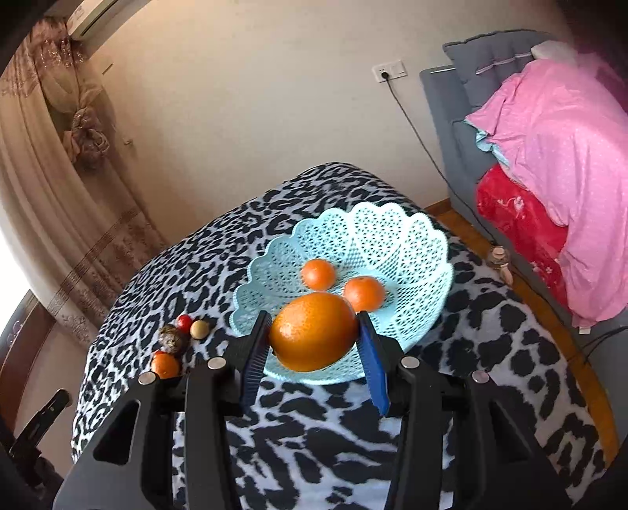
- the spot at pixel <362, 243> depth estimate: 29.2 cm
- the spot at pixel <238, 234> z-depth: 48.9 cm
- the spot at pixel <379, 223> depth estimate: 27.7 cm
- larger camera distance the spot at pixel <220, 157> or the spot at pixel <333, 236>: the spot at pixel <220, 157>
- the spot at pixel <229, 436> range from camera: 18.1 cm
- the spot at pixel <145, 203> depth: 116.2 cm
